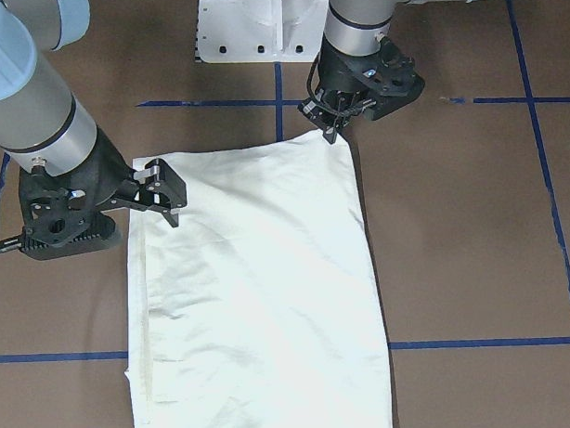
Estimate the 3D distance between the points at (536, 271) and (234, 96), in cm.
52.7
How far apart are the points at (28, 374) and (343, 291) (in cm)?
41.4
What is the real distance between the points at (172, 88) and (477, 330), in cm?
59.4
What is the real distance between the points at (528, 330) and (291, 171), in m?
0.40
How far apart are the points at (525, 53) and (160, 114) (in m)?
0.60
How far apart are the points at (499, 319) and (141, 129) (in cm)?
59.2
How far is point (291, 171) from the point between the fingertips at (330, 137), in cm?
7.6
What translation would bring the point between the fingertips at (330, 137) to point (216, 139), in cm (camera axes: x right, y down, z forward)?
-17.1, -0.5, 3.8
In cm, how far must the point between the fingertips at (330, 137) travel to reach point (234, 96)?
18.4
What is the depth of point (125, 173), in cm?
62.4
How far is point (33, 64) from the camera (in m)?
0.47
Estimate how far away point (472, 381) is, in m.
0.83
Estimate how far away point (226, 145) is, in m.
0.96
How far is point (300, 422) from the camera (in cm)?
77.0
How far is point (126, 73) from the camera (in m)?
1.01
